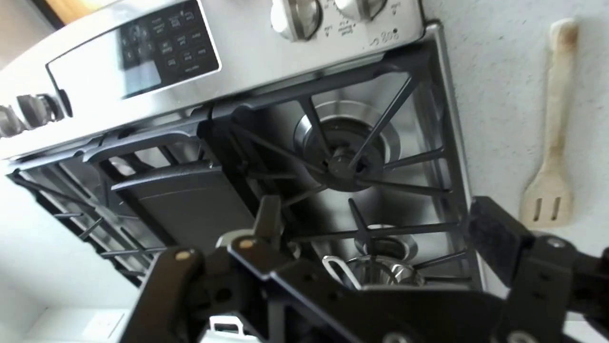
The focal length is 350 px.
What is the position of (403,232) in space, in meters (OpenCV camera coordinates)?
(0.151, 0.093, 0.544)

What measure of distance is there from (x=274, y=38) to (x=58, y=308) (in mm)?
1352

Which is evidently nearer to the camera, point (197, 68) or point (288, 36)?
point (288, 36)

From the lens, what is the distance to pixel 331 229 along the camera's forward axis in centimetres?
60.1

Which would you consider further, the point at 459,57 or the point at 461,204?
the point at 461,204

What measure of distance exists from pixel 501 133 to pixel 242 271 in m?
0.415

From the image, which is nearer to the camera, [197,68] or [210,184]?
[197,68]

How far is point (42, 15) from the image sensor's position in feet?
1.694

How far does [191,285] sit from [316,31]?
0.336 meters

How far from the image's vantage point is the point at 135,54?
0.466 meters

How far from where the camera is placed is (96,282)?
1.016m

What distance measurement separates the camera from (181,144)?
0.484m

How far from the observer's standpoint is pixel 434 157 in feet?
1.448

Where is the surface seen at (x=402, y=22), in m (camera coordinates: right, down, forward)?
(0.095, -0.150, 0.348)

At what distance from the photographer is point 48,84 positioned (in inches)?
21.14

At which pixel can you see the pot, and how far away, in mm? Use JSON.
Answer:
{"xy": [376, 272], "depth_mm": 600}

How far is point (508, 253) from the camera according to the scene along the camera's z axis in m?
0.129

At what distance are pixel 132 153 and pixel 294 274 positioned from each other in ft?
1.670
